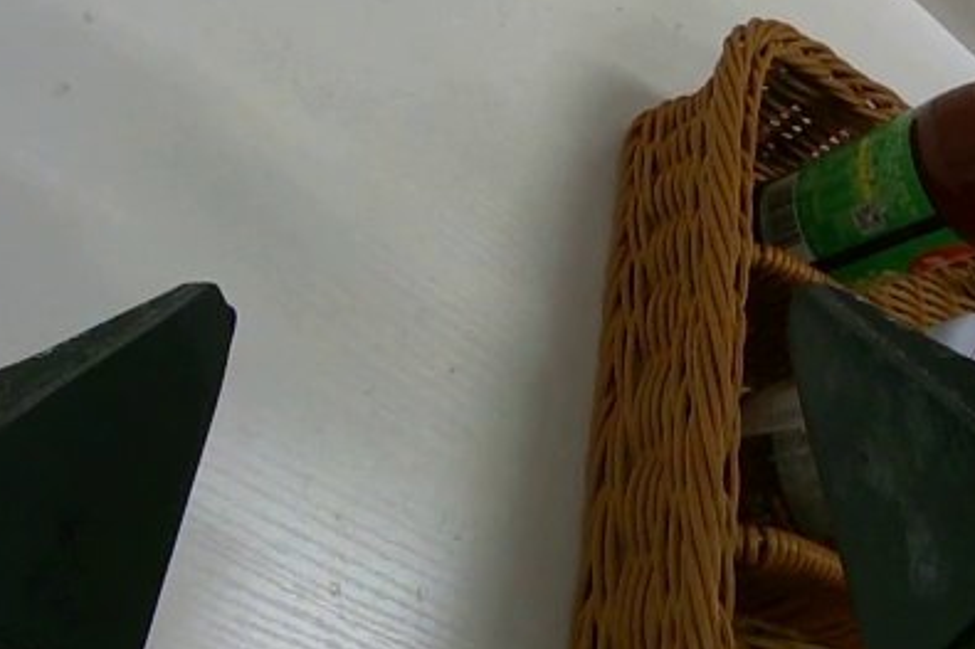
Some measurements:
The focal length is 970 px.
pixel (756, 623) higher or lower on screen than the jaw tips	Lower
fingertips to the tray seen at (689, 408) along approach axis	38 mm
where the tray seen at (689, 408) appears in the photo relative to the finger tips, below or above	Below
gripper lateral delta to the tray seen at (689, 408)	Right by 46 mm
